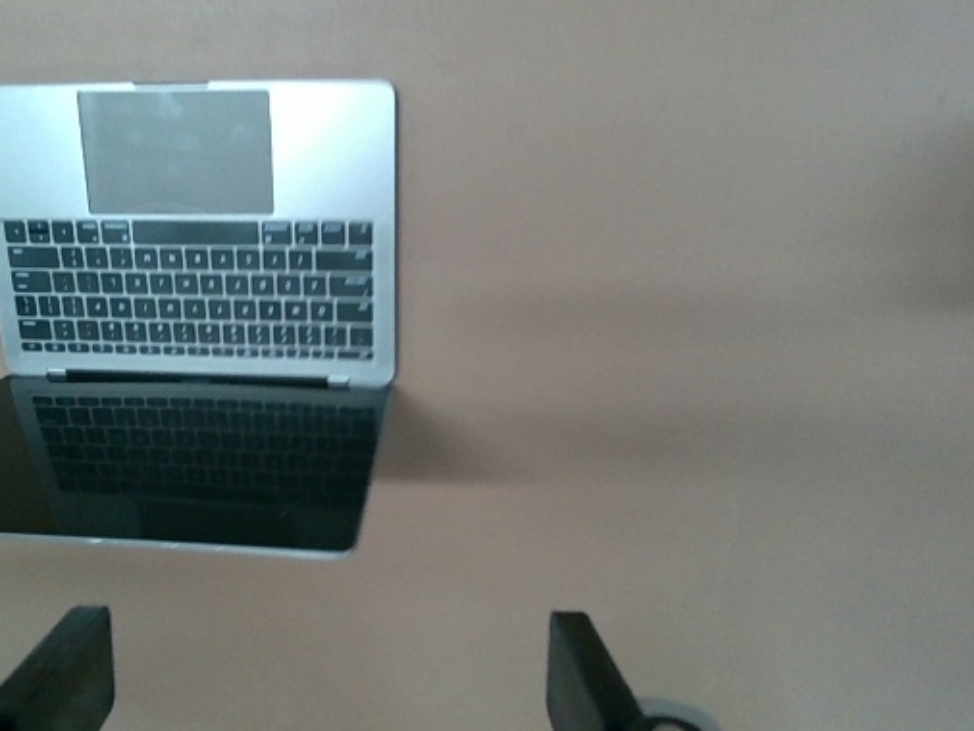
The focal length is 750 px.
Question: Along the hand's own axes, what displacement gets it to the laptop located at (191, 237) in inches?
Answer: left 4.9 in, up 4.0 in, forward 15.2 in

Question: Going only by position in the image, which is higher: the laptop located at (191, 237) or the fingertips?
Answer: the laptop located at (191, 237)

